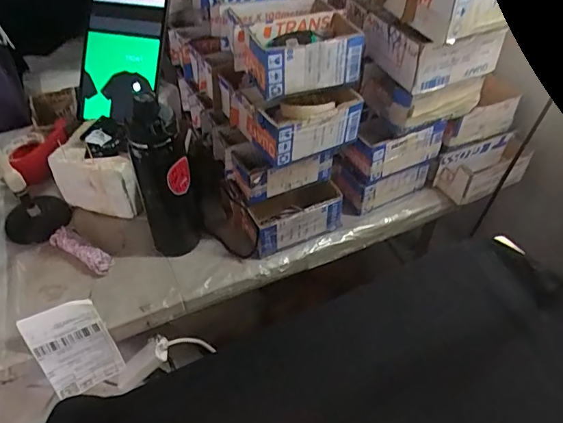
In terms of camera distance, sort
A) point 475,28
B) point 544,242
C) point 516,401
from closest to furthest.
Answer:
point 516,401
point 475,28
point 544,242

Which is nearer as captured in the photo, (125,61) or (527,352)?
(527,352)

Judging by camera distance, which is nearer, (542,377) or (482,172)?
(542,377)

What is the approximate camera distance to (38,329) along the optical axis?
0.639 m

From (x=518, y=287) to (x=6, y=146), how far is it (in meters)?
0.972

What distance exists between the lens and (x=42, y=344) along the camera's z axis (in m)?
0.653

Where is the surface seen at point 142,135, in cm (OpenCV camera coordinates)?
(-18.7, -10.2, 62.2)

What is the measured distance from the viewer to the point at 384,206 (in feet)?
2.847

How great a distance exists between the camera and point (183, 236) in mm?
761

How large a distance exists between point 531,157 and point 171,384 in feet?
2.508

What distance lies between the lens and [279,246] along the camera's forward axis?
775 mm

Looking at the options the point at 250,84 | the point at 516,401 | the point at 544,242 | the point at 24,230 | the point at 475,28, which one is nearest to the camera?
the point at 516,401

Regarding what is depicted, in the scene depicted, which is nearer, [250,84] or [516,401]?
[516,401]

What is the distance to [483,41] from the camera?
67.2cm

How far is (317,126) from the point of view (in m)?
0.665

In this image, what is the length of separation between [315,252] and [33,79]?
1066 millimetres

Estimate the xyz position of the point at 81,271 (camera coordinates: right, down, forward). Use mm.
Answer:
(-331, 99, 762)

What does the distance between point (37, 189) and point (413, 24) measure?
0.735 metres

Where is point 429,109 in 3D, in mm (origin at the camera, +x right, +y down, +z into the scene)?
(235, -161, 730)

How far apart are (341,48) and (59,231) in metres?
0.562

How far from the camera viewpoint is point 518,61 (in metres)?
0.767

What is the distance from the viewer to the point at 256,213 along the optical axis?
2.588 feet

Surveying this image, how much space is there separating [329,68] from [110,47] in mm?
451
